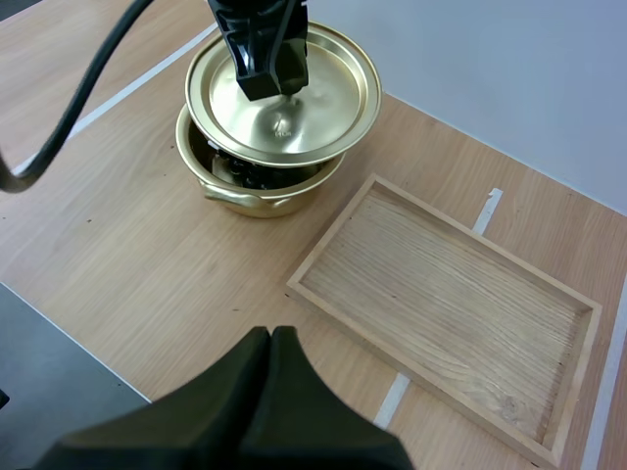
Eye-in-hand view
In this shot, the vertical image direction of the wooden tray seen at (486,332) with respect to the lid is down.
If the robot picked up the lid, it would carry it to the wooden tray seen at (486,332) by moving it to the right in the frame.
